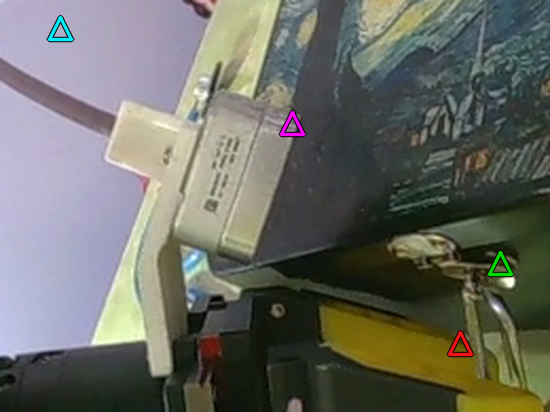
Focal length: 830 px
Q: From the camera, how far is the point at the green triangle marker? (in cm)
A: Approximately 21.5 cm.
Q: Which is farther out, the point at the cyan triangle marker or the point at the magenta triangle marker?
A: The point at the cyan triangle marker.
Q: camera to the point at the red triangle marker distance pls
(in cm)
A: Approximately 24.1 cm.
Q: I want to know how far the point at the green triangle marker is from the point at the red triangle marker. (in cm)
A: Approximately 3.7 cm.
